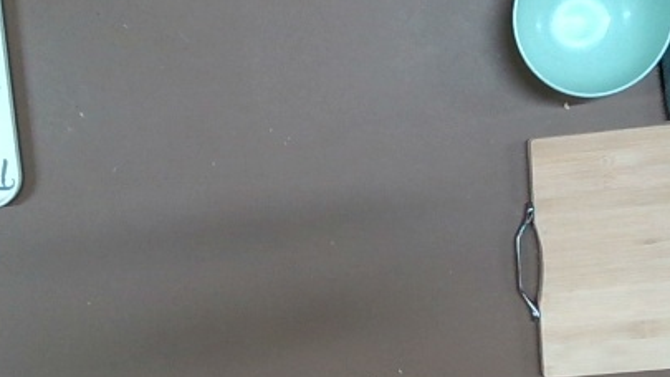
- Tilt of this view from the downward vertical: 10°
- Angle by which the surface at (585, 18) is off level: 4°
